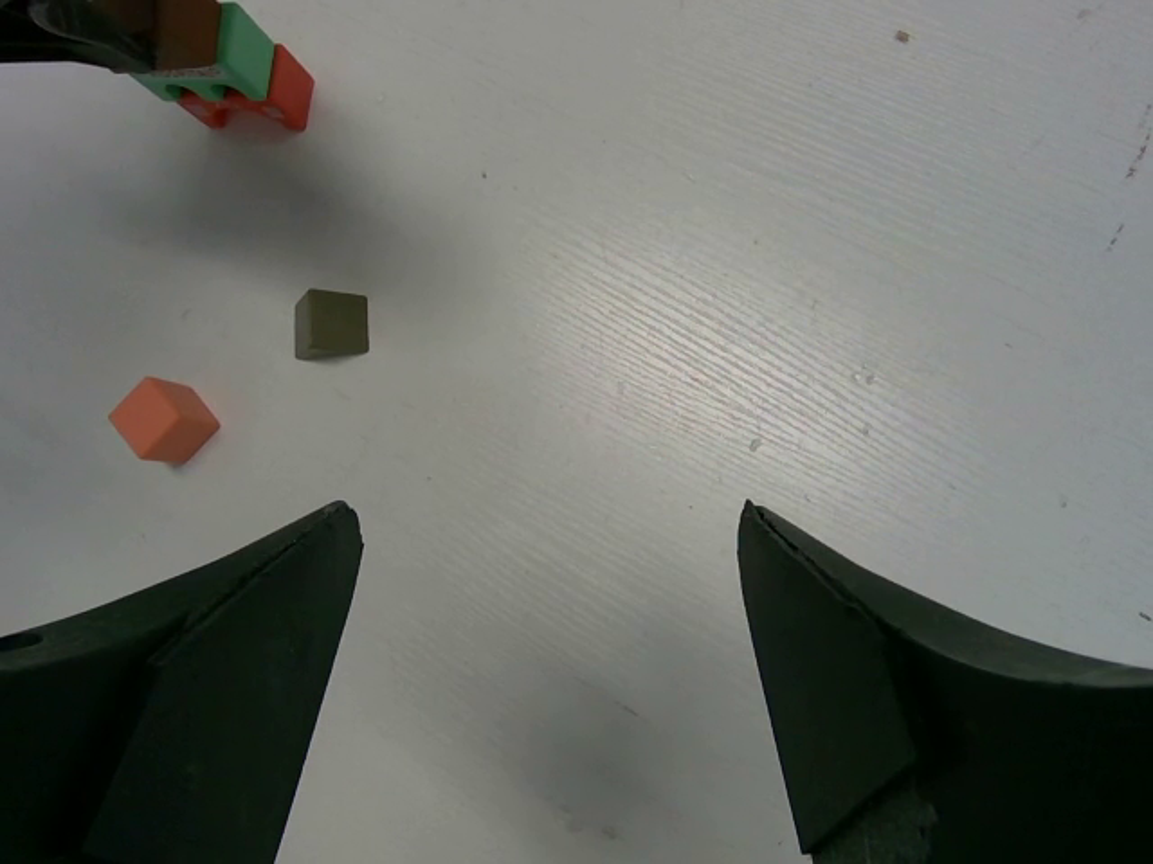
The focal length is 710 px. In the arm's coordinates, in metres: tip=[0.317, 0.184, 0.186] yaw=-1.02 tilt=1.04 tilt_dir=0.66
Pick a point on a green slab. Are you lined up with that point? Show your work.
Green slab: pixel (242, 67)
Where the gripper would land if it went straight down: (633, 534)
Error right in the picture ≈ -0.172 m
Error up in the picture ≈ 0.210 m
Picture right, in the arm's axes = (cos(yaw), sin(yaw)) = (cos(-1.02), sin(-1.02)) = (0.523, -0.852)
Picture up, in the arm's axes = (-sin(yaw), cos(yaw)) = (0.852, 0.523)
Move = error right * picture right + error up * picture up = -0.172 * (0.523, -0.852) + 0.210 * (0.852, 0.523) = (0.089, 0.256) m
Target = tip + move = (0.317, 0.184) + (0.089, 0.256) = (0.406, 0.440) m
Length of the move = sqrt(0.089^2 + 0.256^2) = 0.271 m
Lined up (within 0.02 m)? 0.271 >= 0.02, so no
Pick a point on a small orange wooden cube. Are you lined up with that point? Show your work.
Small orange wooden cube: pixel (163, 418)
Where the gripper would land if it went straight down: (633, 534)
Error right in the picture ≈ -0.221 m
Error up in the picture ≈ 0.053 m
Picture right, in the arm's axes = (cos(yaw), sin(yaw)) = (cos(-1.02), sin(-1.02)) = (0.523, -0.852)
Picture up, in the arm's axes = (-sin(yaw), cos(yaw)) = (0.852, 0.523)
Move = error right * picture right + error up * picture up = -0.221 * (0.523, -0.852) + 0.053 * (0.852, 0.523) = (-0.070, 0.216) m
Target = tip + move = (0.317, 0.184) + (-0.070, 0.216) = (0.247, 0.400) m
Length of the move = sqrt((-0.070)^2 + 0.216^2) = 0.227 m
Lined up (within 0.02 m)? 0.227 >= 0.02, so no
